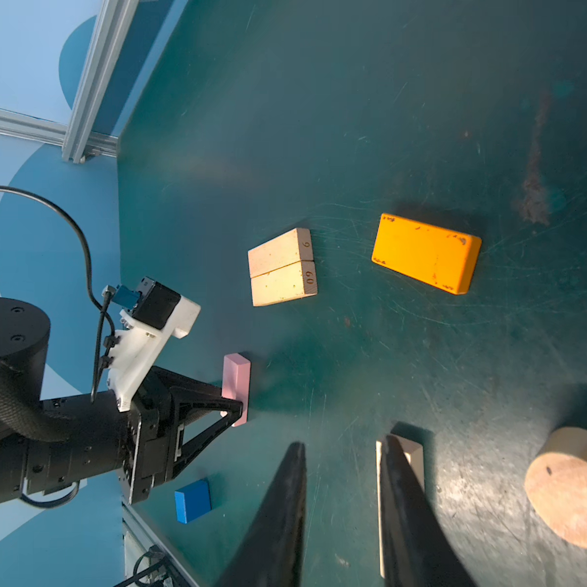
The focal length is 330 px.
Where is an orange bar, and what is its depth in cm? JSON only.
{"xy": [424, 251], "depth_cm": 17.7}
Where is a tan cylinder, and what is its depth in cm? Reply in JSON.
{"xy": [577, 484], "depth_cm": 11.6}
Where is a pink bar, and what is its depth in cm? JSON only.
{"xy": [235, 363], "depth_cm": 32.9}
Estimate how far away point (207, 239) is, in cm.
40.1
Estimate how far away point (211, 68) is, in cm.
39.7
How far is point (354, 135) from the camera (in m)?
0.23
